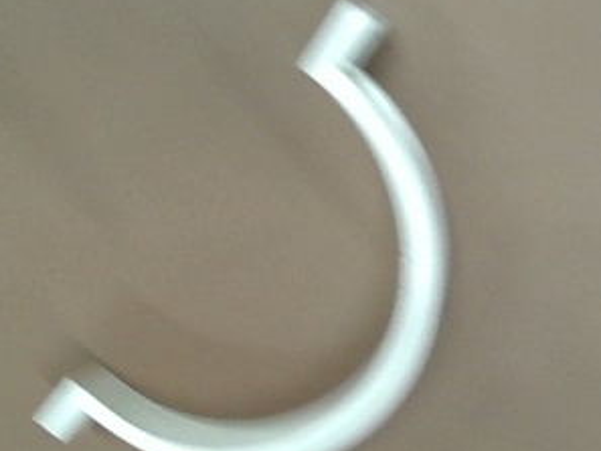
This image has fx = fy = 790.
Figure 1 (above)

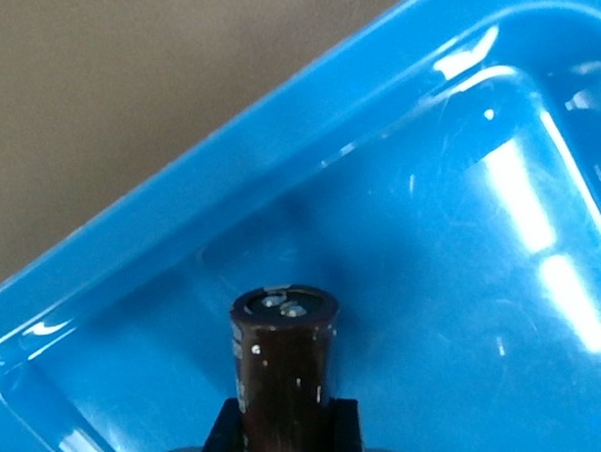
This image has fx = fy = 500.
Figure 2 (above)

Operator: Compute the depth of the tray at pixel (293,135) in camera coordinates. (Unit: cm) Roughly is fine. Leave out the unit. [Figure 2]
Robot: 11
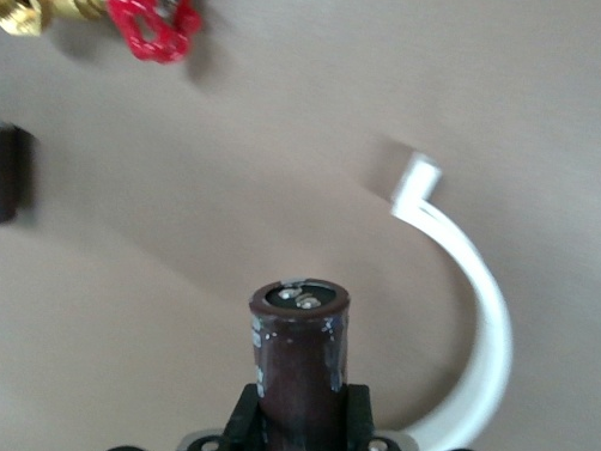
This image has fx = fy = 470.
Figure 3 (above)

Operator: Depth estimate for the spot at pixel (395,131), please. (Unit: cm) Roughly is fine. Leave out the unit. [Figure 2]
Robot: 14
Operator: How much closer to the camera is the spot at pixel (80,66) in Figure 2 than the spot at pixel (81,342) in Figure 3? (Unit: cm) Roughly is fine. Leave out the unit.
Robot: 11
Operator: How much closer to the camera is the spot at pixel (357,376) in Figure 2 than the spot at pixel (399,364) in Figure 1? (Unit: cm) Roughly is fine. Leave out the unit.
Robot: 10
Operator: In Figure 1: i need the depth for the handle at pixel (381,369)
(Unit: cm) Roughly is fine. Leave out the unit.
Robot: 27
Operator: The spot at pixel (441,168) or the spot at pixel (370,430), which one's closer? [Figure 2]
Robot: spot at pixel (441,168)
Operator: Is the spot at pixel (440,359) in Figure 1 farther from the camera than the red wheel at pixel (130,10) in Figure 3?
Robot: Yes
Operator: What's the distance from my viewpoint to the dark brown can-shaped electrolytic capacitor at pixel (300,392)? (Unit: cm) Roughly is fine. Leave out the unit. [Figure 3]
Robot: 14
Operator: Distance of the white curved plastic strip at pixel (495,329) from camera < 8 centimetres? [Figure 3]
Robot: No
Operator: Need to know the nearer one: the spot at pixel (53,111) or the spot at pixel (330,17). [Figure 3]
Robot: spot at pixel (330,17)
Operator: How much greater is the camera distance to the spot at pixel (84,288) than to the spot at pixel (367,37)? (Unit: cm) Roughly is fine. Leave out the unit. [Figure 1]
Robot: 7
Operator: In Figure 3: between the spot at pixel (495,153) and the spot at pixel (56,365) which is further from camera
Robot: spot at pixel (56,365)
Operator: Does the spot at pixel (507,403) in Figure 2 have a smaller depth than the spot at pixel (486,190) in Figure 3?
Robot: Yes
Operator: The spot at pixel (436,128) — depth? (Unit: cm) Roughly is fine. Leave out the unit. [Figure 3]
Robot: 21
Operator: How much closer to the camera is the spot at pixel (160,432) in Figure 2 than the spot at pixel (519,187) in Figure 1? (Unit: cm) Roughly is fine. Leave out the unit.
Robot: 8
